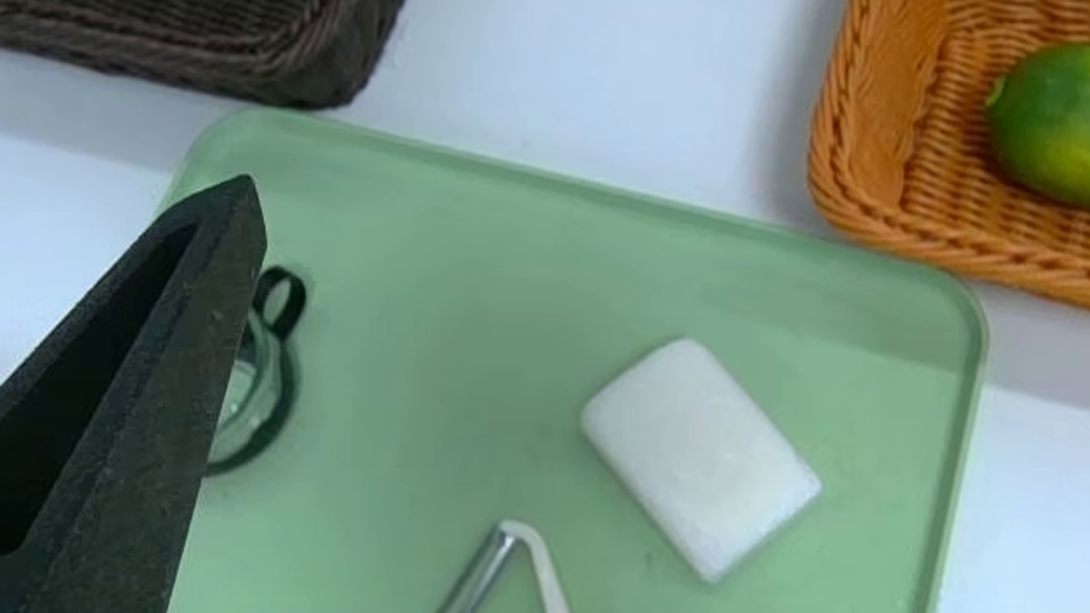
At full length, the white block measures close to 9 cm.
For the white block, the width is 6 cm.
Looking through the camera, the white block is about 44 cm away.
